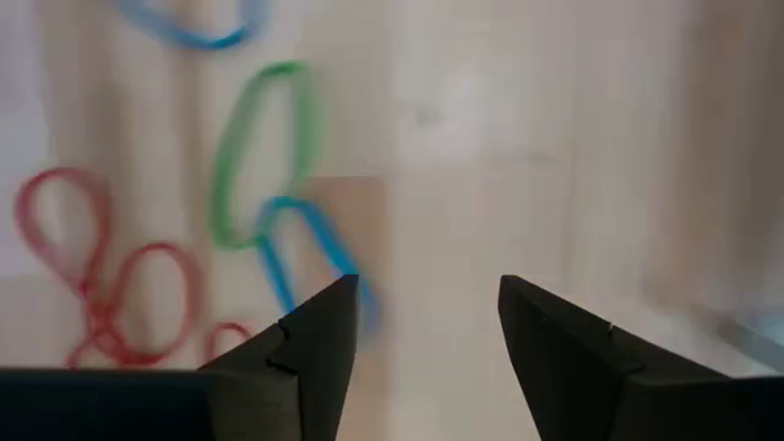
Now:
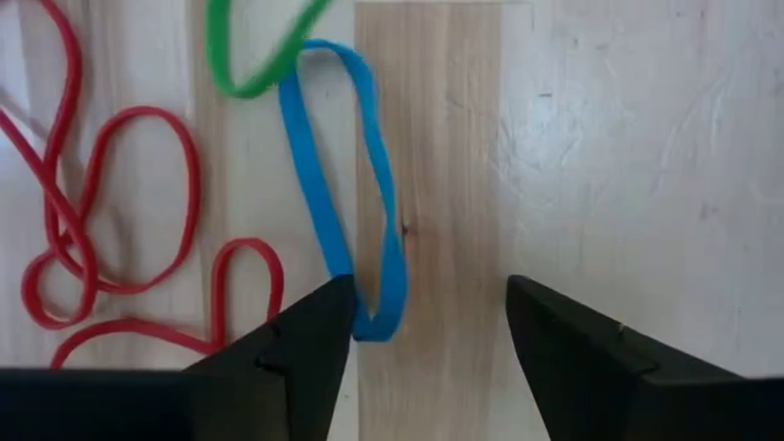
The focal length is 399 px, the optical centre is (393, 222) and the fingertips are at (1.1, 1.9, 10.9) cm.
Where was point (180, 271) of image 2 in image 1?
[180, 348]
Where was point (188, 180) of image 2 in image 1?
[185, 291]
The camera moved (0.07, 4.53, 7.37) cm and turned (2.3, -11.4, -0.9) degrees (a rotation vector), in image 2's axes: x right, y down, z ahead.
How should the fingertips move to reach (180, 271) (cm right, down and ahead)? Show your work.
Match in image 1: (180, 348)
Lens distortion: small
Corrected for the turn = (180, 348) rotated by (-2.3, 11.4, 0.9) degrees = (269, 352)
Parallax in x = 269 - 180 = 89 px
Pixels from centre = 269 - 393 = -124 px
Depth = (focal length * move right - pixels from centre * move ahead) / parallax = (399 * 0.07 - (-124) * 7.37) / 89 = (27.93 - (-913.88)) / 89 = 941.81 / 89 = 10.6 cm
Right of the camera = (x - centre x) * depth / focal length = (180 - 393) * 10.6 / 399 = -5.7 cm
Down from the camera = (y - centre y) * depth / focal length = (271 - 222) * 10.6 / 399 = 1.3 cm
Offset = (right, down, depth) - fingertips = (-5.7, 1.3, 10.6) - (1.1, 1.9, 10.9) = (-6.8, -0.6, -0.3) cm
Would the fingertips close on that exact spot? no
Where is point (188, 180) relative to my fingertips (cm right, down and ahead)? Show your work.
Match in image 1: (185, 291)
Lens distortion: small
Corrected for the turn = (185, 291) rotated by (-2.3, 11.4, 0.9) degrees = (275, 299)
Parallax in y = 299 - 180 = 119 px
Pixels from centre = 299 - 222 = 77 px
Depth = (focal length * move down - pixels from centre * move ahead) / parallax = (399 * 4.53 - 77 * 7.37) / 119 = (1807.47 - 567.49) / 119 = 1239.98 / 119 = 10.4 cm
Right of the camera = (x - centre x) * depth / focal length = (188 - 393) * 10.4 / 399 = -5.3 cm
Down from the camera = (y - centre y) * depth / focal length = (180 - 222) * 10.4 / 399 = -1.1 cm
Offset = (right, down, depth) - fingertips = (-5.3, -1.1, 10.4) - (1.1, 1.9, 10.9) = (-6.4, -3.0, -0.5) cm
Would the fingertips close on that exact spot? no
